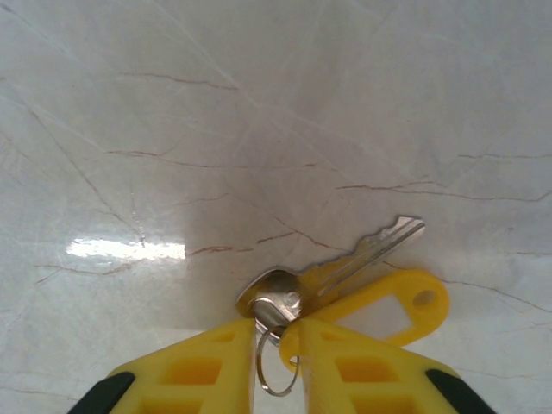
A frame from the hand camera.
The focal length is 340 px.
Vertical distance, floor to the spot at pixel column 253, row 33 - 0.0 inches
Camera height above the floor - 2.9 inches
